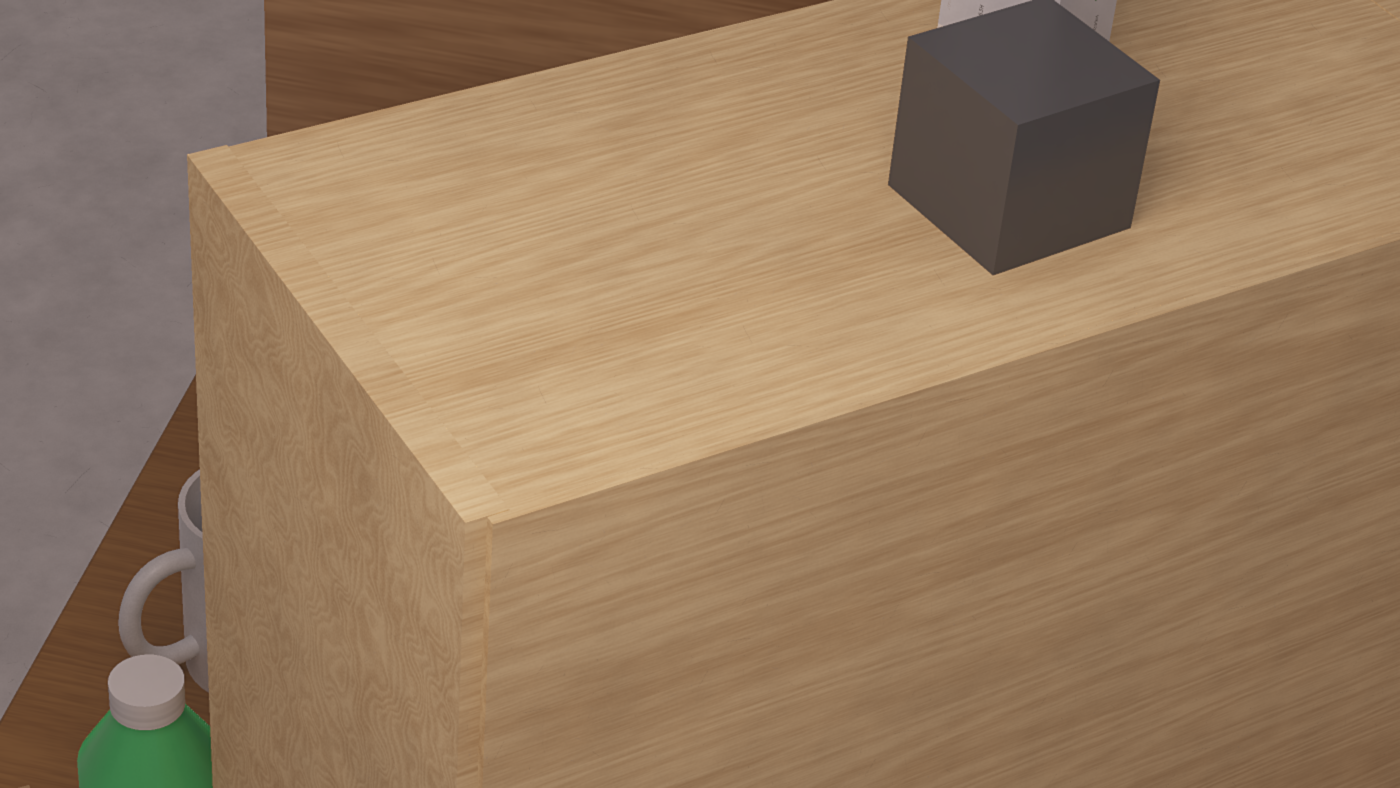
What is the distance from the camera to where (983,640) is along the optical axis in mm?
1024

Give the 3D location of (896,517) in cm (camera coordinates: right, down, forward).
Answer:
(6.4, 4.0, 95.9)

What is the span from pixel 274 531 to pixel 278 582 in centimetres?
2.2

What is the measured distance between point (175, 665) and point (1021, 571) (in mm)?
372

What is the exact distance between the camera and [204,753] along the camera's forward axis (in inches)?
47.38

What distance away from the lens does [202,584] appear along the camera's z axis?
134.5 cm

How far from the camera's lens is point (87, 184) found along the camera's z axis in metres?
2.88

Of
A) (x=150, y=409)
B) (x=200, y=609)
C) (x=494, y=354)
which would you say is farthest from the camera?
(x=150, y=409)

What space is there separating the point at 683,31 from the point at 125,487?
1115mm

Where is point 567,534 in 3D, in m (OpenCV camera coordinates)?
(-0.039, 0.042, 0.882)

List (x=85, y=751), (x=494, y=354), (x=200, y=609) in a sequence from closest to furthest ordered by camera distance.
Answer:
(x=494, y=354), (x=85, y=751), (x=200, y=609)

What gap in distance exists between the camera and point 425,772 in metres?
0.95

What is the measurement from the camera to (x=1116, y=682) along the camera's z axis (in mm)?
1083

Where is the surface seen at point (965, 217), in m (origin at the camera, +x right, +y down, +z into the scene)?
(0.088, -0.058, 0.983)

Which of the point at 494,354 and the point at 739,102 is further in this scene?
the point at 739,102

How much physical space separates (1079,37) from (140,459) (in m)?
1.70

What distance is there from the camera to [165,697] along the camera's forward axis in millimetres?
1179

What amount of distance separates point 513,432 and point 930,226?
0.596 ft

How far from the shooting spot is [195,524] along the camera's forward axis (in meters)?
1.37

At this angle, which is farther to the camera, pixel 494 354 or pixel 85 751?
pixel 85 751

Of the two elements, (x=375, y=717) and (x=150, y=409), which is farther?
(x=150, y=409)

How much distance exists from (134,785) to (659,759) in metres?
0.31

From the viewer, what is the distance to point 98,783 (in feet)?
3.92
